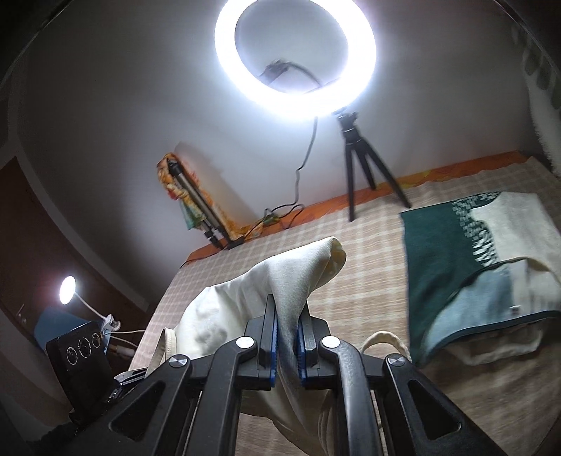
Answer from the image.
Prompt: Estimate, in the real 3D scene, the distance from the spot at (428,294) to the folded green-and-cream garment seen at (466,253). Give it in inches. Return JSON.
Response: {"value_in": 2.9}

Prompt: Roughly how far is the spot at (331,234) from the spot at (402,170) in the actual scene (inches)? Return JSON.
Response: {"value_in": 9.4}

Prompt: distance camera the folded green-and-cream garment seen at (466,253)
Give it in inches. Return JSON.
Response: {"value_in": 7.2}

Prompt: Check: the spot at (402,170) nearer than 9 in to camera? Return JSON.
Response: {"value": false}

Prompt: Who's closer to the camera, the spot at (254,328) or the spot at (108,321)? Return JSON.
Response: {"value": "spot at (254,328)"}

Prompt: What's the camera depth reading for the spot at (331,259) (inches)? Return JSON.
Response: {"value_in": 4.7}

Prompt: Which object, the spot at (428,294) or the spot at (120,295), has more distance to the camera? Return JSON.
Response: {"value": "spot at (120,295)"}

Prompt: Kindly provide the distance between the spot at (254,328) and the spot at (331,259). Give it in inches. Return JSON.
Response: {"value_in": 2.2}

